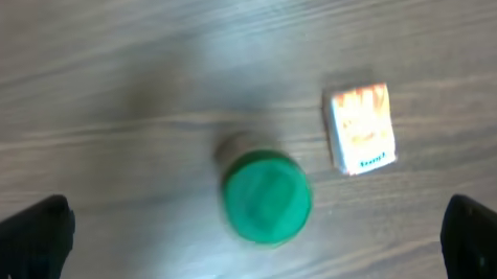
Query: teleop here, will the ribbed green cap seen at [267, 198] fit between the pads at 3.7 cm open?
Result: No.
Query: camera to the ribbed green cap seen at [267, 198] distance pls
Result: About 23.6 cm from the camera.
